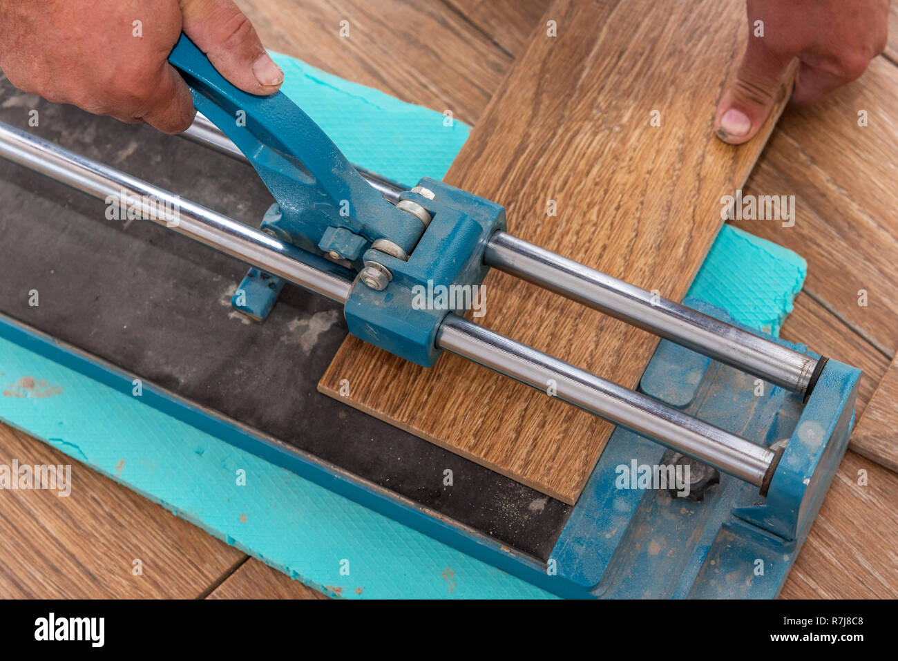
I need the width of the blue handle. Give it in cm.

roughly 3.7 cm

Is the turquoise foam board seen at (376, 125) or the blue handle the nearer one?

the blue handle

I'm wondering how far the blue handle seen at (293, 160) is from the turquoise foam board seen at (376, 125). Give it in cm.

roughly 16.3 cm

